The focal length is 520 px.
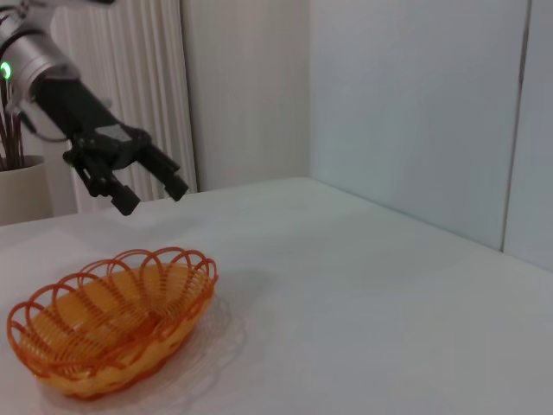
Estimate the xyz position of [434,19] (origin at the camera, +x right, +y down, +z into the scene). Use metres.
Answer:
(0.169, -0.211, 0.588)

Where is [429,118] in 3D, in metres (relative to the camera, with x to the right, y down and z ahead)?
(0.173, -0.106, 0.622)

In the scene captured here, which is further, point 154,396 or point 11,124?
point 11,124

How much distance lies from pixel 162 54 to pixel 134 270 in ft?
3.695

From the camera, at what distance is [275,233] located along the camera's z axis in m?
0.644

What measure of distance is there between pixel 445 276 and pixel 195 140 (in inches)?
46.03

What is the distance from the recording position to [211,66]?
1344 millimetres

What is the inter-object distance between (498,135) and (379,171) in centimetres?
20.7

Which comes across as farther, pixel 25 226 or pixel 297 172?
pixel 297 172

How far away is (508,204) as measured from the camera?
0.542 meters

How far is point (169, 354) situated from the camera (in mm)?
384

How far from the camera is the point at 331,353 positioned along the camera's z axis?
39.3 centimetres

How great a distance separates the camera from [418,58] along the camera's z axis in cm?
62.1

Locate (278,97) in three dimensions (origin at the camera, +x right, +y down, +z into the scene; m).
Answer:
(-0.007, -0.223, 1.045)

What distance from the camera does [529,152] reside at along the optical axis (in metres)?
0.510

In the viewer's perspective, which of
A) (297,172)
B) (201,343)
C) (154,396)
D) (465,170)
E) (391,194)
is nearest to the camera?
(154,396)

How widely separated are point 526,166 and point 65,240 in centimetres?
53.3

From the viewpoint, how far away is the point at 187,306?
1.425 feet

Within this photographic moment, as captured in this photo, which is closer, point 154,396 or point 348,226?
point 154,396

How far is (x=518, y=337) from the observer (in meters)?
0.403

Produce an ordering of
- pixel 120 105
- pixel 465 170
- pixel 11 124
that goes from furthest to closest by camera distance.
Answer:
pixel 11 124, pixel 120 105, pixel 465 170

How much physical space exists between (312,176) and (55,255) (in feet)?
1.451

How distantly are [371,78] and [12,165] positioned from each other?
160.4 centimetres
